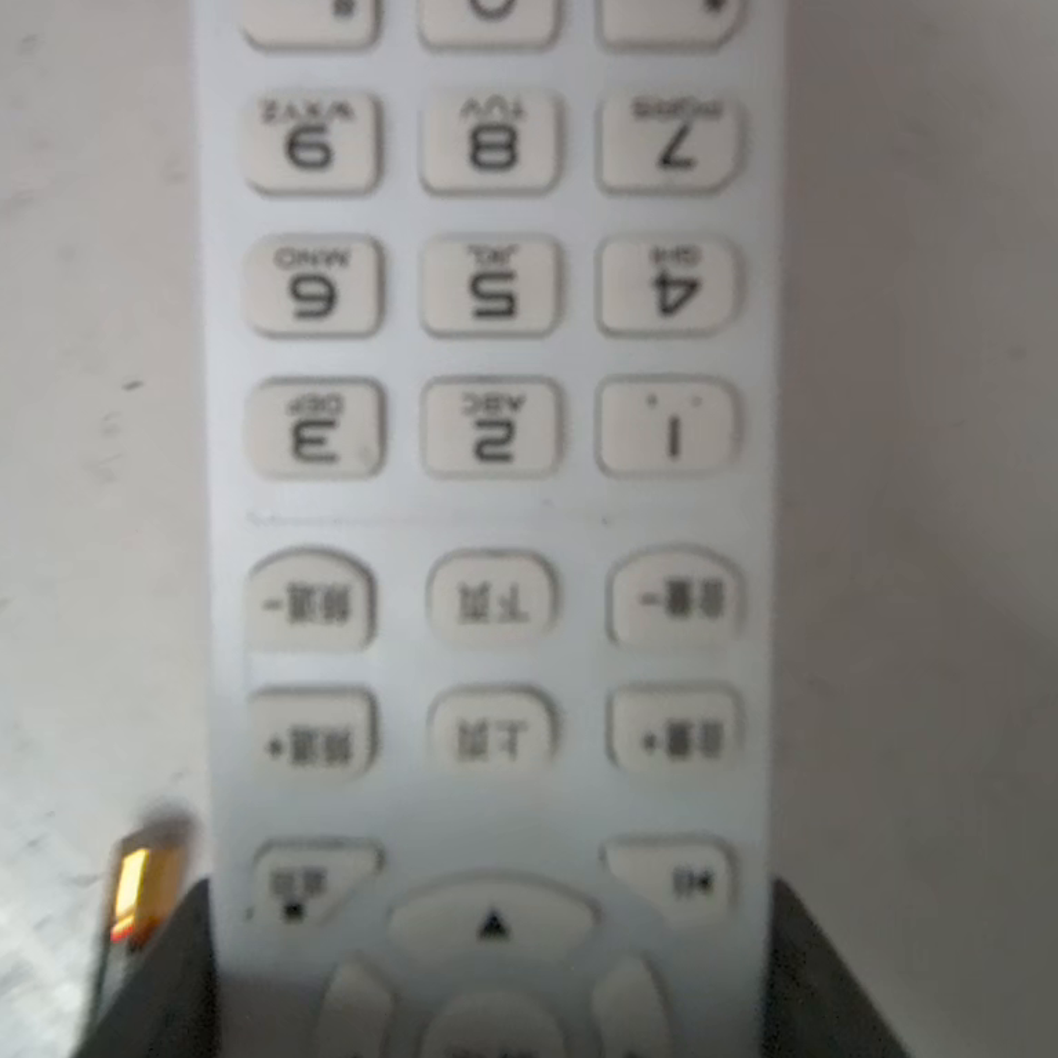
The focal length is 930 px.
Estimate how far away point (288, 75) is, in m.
0.07
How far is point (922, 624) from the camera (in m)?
0.17
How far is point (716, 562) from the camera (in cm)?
7.5
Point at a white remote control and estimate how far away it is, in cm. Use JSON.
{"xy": [482, 300], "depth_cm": 7.4}
